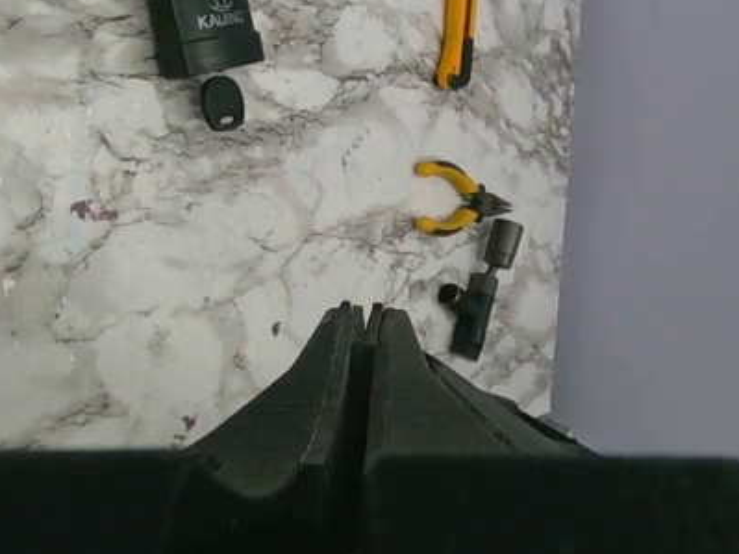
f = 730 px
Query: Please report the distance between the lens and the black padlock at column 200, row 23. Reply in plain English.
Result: The camera is separated from the black padlock at column 200, row 23 by 35.2 centimetres.
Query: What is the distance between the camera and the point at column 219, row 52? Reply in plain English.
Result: In this image, the depth of the point at column 219, row 52 is roughly 36.2 centimetres.
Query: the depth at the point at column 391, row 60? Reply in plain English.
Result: From where the picture was taken, the point at column 391, row 60 is about 52.0 centimetres away.
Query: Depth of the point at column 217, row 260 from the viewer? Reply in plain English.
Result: The z-distance from the camera to the point at column 217, row 260 is 41.5 centimetres.
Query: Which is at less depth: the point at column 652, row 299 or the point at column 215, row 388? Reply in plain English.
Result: Weighing the point at column 652, row 299 against the point at column 215, row 388 for camera distance, the nearer is the point at column 215, row 388.
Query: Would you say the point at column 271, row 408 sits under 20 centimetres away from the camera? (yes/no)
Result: Yes.
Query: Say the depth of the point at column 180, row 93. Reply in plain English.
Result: The distance between the camera and the point at column 180, row 93 comes out to 38.0 centimetres.
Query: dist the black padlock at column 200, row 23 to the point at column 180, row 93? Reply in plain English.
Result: The black padlock at column 200, row 23 and the point at column 180, row 93 are 4.3 centimetres apart.
